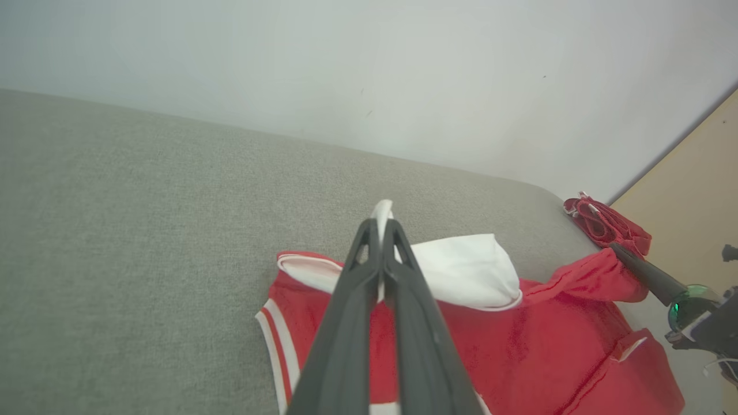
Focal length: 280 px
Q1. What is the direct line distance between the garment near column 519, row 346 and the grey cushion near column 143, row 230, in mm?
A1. 319 millimetres

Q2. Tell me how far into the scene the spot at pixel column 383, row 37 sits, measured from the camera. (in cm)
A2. 49.1 centimetres

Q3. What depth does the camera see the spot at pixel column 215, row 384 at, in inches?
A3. 5.7 inches

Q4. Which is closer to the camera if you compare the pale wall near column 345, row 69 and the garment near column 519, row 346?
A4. the garment

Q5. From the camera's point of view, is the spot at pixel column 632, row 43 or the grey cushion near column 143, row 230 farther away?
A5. the spot at pixel column 632, row 43

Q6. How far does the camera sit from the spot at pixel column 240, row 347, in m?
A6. 0.161 metres

